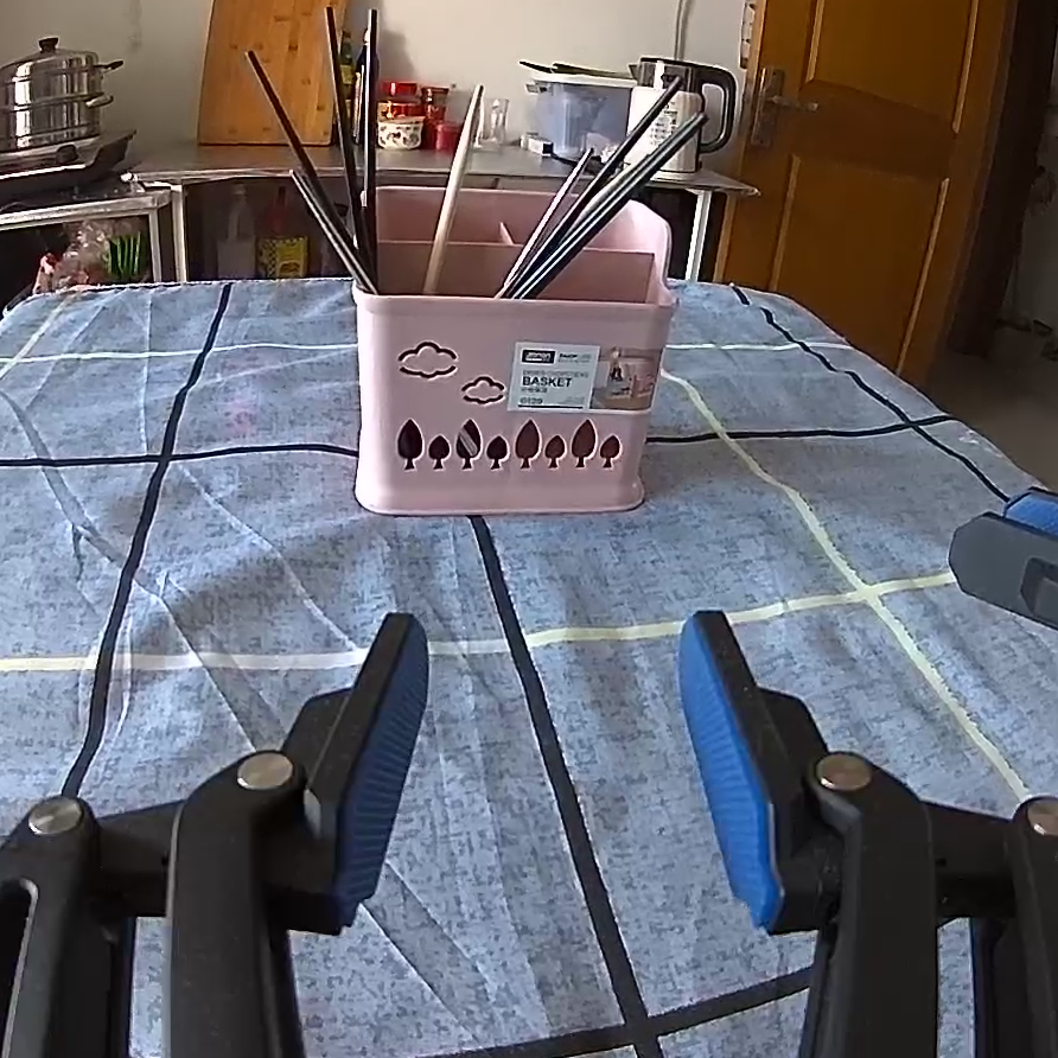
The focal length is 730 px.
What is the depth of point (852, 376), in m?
0.550
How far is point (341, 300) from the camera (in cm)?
58.2
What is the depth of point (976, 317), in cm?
295.3
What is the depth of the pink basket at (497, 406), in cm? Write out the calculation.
True span ≈ 13.7 cm
Opposite edges: (358, 351), (663, 351)
Apparent span = 663 - 358 = 305 px
Distance from the camera = focal length · true span / apparent span = 730 · 13.7 / 305 = 32.8 cm
